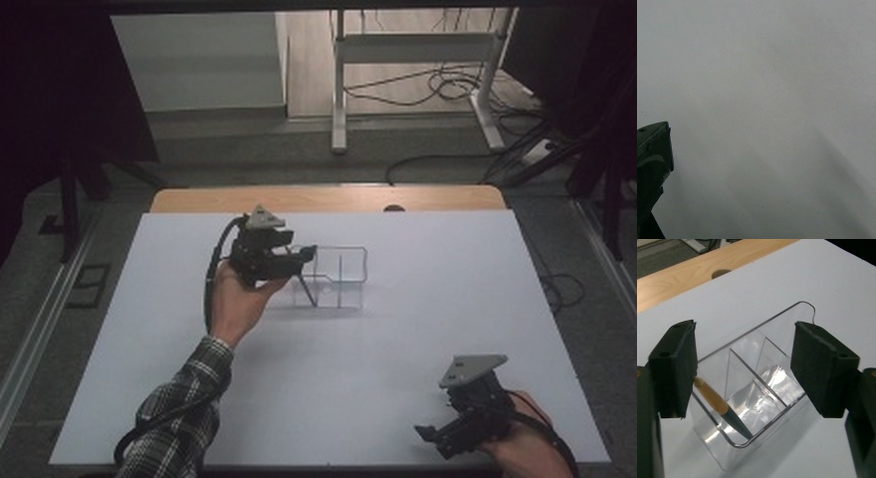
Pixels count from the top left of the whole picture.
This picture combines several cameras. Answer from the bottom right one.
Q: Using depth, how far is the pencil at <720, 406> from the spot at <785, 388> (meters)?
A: It comes to 0.116 m.
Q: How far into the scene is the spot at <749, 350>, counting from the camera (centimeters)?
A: Maybe 18.3 cm.
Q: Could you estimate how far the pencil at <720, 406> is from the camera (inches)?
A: Roughly 6.1 in from the viewpoint.
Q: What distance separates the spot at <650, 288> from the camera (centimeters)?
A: 35.4 cm from the camera.
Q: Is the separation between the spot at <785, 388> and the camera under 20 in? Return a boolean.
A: true
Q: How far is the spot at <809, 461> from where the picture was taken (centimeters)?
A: That's 21.7 cm.
